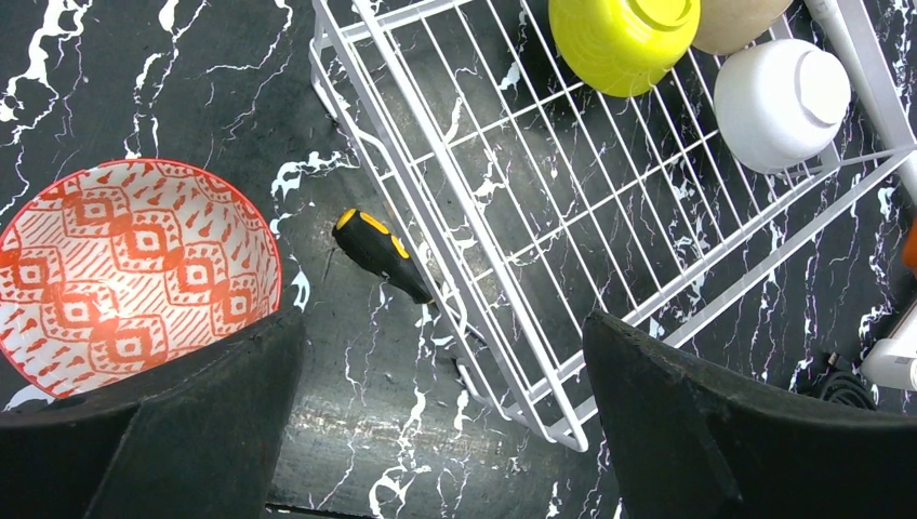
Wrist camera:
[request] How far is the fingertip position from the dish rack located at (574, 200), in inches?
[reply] About 10.6 in
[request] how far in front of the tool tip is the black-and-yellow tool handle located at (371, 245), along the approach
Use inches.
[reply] About 4.8 in
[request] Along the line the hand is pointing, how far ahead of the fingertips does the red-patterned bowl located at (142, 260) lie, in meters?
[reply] About 0.080 m
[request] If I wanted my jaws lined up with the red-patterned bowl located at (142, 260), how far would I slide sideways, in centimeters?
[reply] 16.4 cm to the left
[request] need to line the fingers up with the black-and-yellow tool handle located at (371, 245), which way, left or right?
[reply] Left
